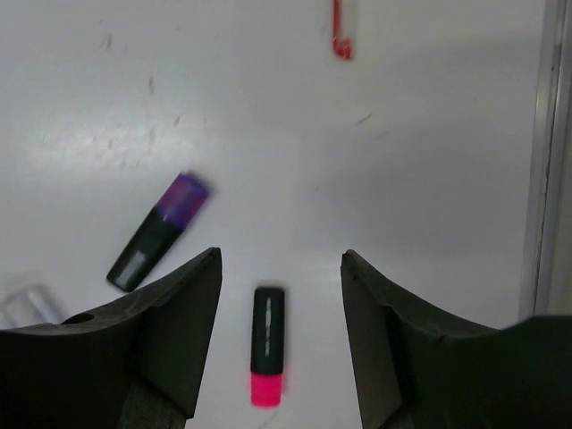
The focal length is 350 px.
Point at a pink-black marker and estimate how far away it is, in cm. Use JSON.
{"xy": [266, 353], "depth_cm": 27.9}
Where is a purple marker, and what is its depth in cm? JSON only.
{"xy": [172, 214], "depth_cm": 24.6}
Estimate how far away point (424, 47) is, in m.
0.234
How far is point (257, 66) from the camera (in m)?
0.236
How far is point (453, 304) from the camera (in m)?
0.286
